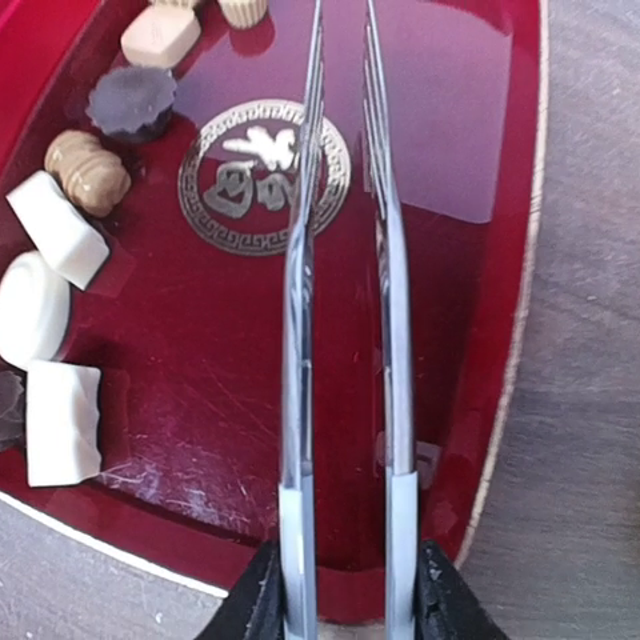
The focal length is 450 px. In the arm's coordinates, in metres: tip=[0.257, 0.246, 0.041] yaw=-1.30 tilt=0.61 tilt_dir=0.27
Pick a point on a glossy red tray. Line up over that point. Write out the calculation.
Glossy red tray: at (178, 320)
Going straight down, the gripper lands at: (349, 526)
Error right in the picture ≈ -0.050 m
Error up in the picture ≈ 0.060 m
Picture right, in the arm's axes = (cos(yaw), sin(yaw)) = (cos(-1.30), sin(-1.30)) = (0.267, -0.964)
Picture up, in the arm's axes = (-sin(yaw), cos(yaw)) = (0.964, 0.267)
Move = error right * picture right + error up * picture up = -0.050 * (0.267, -0.964) + 0.060 * (0.964, 0.267) = (0.044, 0.064) m
New position = tip + move = (0.257, 0.246) + (0.044, 0.064) = (0.301, 0.310) m
Length of the move = sqrt(0.044^2 + 0.064^2) = 0.078 m
Lined up before moving (within 0.02 m)? 0.078 >= 0.02, so no
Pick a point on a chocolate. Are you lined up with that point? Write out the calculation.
Chocolate: at (132, 99)
Going straight down, the gripper lands at: (349, 526)
Error right in the picture ≈ -0.066 m
Error up in the picture ≈ 0.126 m
Picture right, in the arm's axes = (cos(yaw), sin(yaw)) = (cos(-1.30), sin(-1.30)) = (0.267, -0.964)
Picture up, in the arm's axes = (-sin(yaw), cos(yaw)) = (0.964, 0.267)
Move = error right * picture right + error up * picture up = -0.066 * (0.267, -0.964) + 0.126 * (0.964, 0.267) = (0.104, 0.097) m
New position = tip + move = (0.257, 0.246) + (0.104, 0.097) = (0.361, 0.343) m
Length of the move = sqrt(0.104^2 + 0.097^2) = 0.142 m
Lined up (within 0.02 m)? 0.142 >= 0.02, so no
